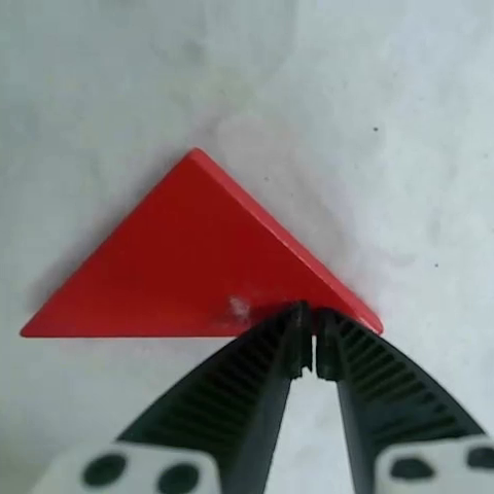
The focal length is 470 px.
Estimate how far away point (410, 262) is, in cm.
12.8
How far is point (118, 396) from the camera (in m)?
0.137
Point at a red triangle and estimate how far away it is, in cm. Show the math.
Pixel: (198, 262)
Edge pixels: (200, 150), (201, 335)
Span in the image = sqrt((201 - 200)^2 + (335 - 150)^2) = 185 px
True span ≈ 5.0 cm
Depth = focal length * true span / span in the image = 470 * 5.0 / 185 = 12.7 cm
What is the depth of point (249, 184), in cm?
12.0
